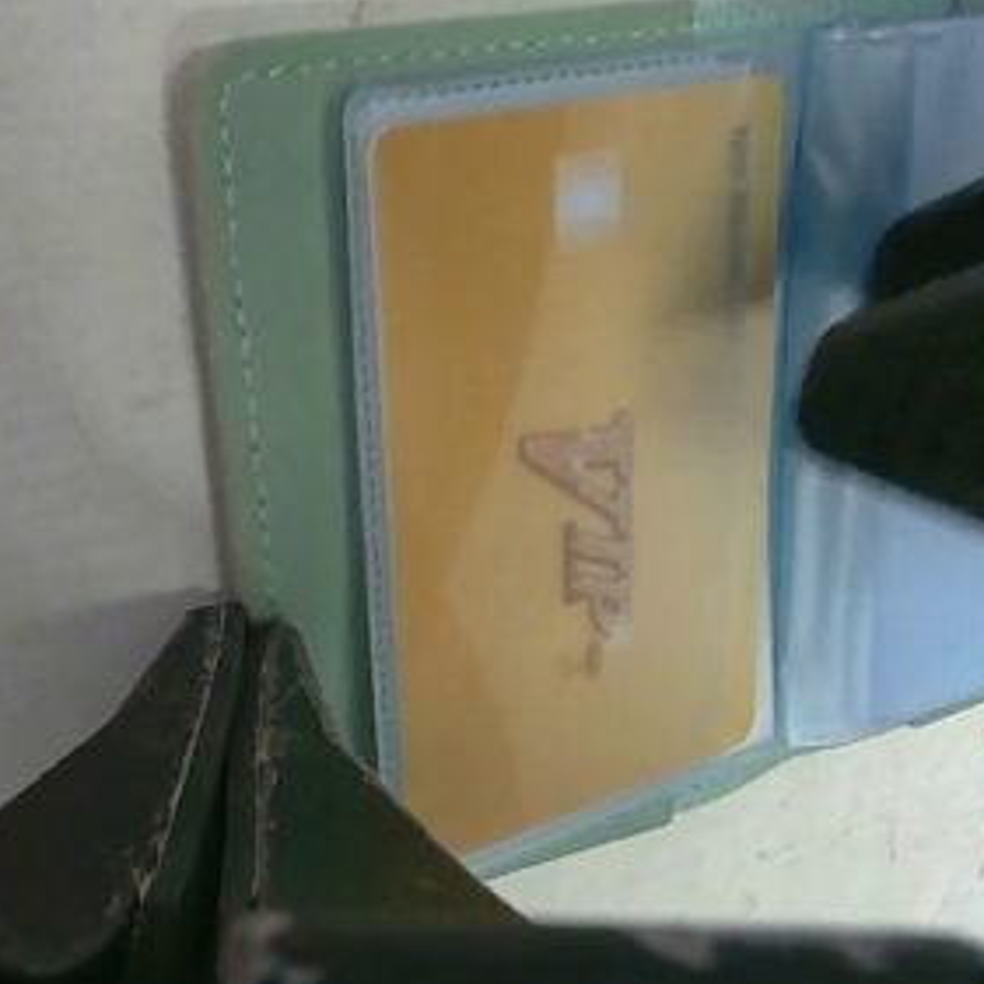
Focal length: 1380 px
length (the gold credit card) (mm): 88
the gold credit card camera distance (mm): 155
